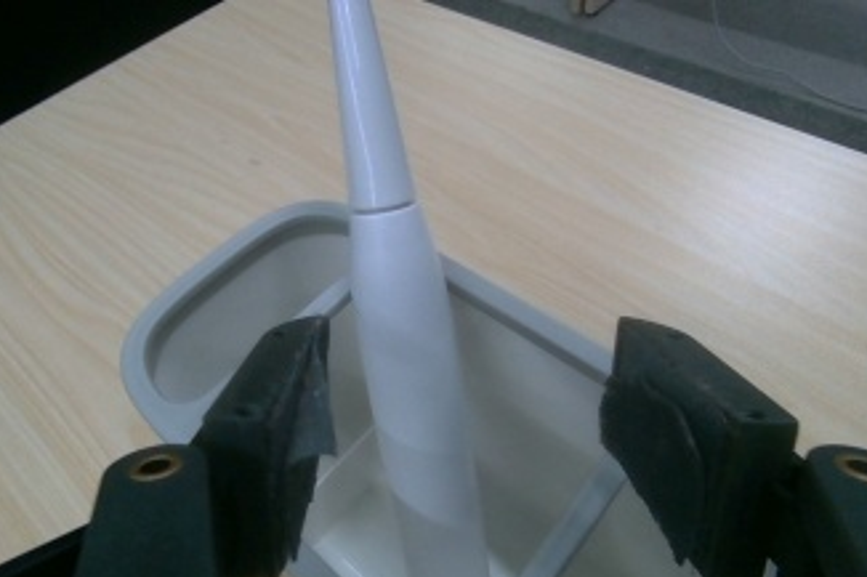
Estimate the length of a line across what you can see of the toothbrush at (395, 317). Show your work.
Actual size ≈ 2.2 cm
Opposite edges: (358, 324), (450, 309)
Size in the image = sqrt((450 - 358)^2 + (324 - 309)^2) = 93 px
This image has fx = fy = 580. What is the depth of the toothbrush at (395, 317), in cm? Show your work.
Distance from the camera = focal length * actual size / size in the image = 580 * 2.2 / 93 = 13.7 cm
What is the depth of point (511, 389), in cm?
15.5
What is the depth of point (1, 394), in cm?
27.0
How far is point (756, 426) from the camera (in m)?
0.067
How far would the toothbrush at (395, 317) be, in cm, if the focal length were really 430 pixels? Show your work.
Distance from the camera = focal length * actual size / size in the image = 430 * 2.2 / 93 = 10.2 cm
